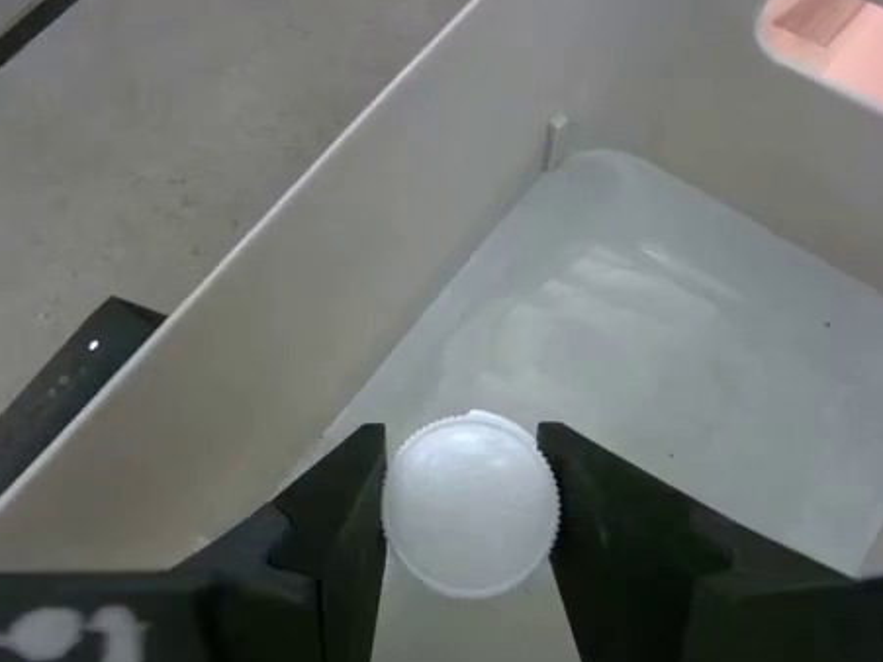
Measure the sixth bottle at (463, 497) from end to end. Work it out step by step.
Physical size: about 2.5 cm
Endpoints: (427, 425), (509, 587)
Size in the image = sqrt((509 - 427)^2 + (587 - 425)^2) = 182 px
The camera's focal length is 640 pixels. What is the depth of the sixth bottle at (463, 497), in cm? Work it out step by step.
Distance from the camera = focal length * physical size / size in the image = 640 * 2.5 / 182 = 8.8 cm
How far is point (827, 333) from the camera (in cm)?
16.7
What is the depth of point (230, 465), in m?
0.135
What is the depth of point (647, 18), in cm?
15.0
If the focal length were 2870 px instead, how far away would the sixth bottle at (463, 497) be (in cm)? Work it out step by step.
Distance from the camera = focal length * physical size / size in the image = 2870 * 2.5 / 182 = 39.4 cm
